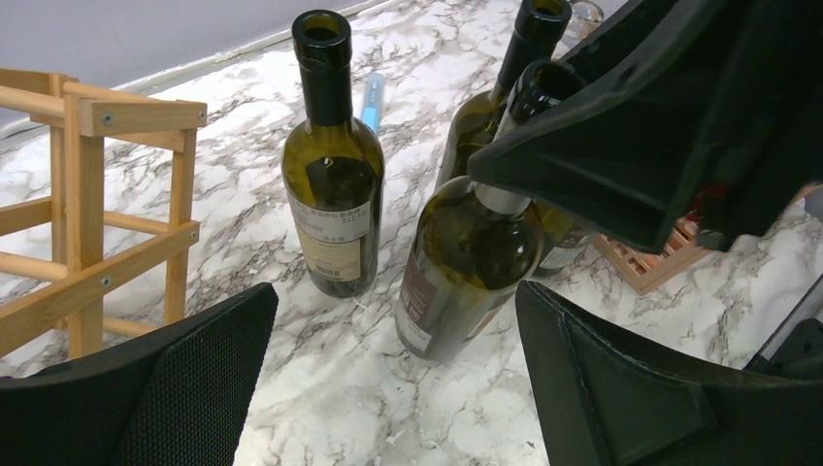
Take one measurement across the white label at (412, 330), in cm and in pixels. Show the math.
Real span ≈ 4.2 cm
Opposite edges: (398, 307), (425, 349)
Apparent span = sqrt((425 - 398)^2 + (349 - 307)^2) = 50 px
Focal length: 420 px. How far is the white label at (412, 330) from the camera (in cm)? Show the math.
Depth = focal length * real span / apparent span = 420 * 4.2 / 50 = 35.3 cm
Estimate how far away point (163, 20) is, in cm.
53.2
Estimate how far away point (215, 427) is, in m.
0.10
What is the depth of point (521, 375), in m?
0.43
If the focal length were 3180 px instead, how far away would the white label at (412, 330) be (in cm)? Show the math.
Depth = focal length * real span / apparent span = 3180 * 4.2 / 50 = 267.1 cm
